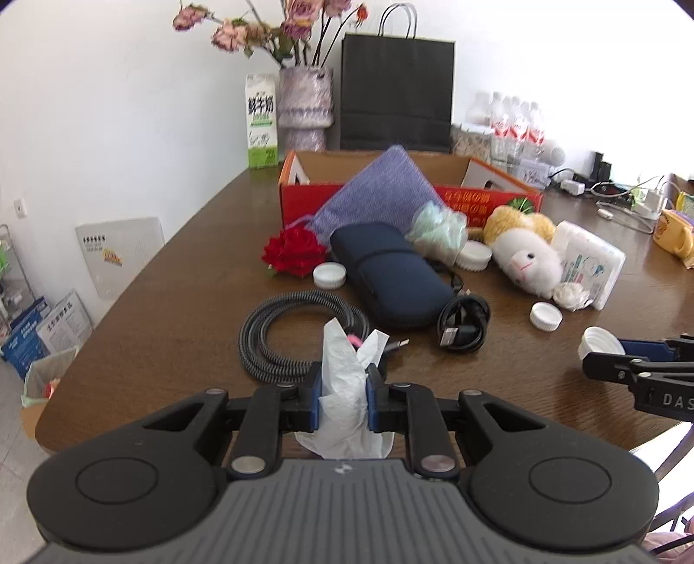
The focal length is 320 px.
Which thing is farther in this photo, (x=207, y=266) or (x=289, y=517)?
(x=207, y=266)

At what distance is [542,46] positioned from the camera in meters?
0.59

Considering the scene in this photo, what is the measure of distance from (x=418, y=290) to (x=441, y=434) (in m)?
0.18

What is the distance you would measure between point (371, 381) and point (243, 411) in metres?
0.05

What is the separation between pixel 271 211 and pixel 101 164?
0.81 m

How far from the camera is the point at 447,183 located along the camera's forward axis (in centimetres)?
56.3

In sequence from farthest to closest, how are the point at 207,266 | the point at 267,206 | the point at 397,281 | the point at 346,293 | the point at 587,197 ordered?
the point at 587,197 → the point at 267,206 → the point at 207,266 → the point at 346,293 → the point at 397,281

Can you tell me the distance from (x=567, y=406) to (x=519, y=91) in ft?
2.87

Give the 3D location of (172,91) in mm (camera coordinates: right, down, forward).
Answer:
(-480, -557, 687)

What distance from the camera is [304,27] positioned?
18.77 inches

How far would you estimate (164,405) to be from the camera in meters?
0.18

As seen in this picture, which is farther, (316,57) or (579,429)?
(316,57)

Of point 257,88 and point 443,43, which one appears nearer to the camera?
point 443,43

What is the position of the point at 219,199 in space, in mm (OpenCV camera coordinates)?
(-219, -159, 523)

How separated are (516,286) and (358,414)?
0.851 ft

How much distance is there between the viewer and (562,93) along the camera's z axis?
0.66 m

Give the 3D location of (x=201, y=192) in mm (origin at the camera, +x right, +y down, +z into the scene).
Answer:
(-423, -288, 864)

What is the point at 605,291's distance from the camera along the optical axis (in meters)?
0.25

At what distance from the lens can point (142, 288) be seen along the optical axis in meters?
0.29

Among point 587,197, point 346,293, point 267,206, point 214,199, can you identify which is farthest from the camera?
point 587,197

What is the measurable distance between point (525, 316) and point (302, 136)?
0.62 metres

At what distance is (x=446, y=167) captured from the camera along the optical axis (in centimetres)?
54.6

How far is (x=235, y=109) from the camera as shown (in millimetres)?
734
